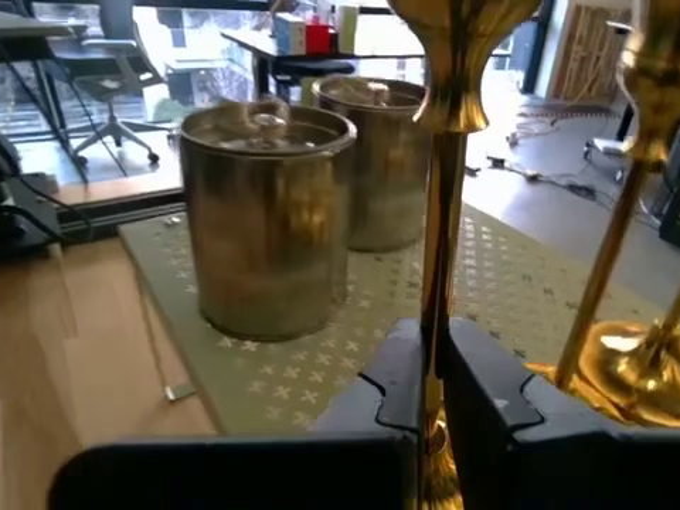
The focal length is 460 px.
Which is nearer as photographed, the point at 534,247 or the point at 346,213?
the point at 346,213

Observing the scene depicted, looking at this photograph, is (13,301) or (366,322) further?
(13,301)

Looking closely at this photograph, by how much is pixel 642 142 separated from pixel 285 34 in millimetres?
2286

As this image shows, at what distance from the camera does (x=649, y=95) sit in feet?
0.348

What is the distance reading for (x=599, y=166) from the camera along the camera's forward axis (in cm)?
333.2

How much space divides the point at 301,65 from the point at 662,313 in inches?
97.72

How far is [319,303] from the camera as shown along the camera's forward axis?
22.1 cm

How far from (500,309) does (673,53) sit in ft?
0.532

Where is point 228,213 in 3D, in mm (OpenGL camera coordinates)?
(-44, 17, -189)

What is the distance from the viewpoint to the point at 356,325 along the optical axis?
0.228m

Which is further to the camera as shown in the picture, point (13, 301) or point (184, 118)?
point (13, 301)

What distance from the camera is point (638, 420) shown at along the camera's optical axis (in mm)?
169

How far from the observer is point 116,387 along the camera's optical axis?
390mm

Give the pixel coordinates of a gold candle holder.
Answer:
(437, 184)

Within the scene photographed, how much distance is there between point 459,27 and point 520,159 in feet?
12.085

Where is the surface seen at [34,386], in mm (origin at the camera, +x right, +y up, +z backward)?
(-241, -104, -391)

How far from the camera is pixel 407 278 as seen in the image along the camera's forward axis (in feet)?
0.869

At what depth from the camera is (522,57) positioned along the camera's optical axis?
502.1 cm
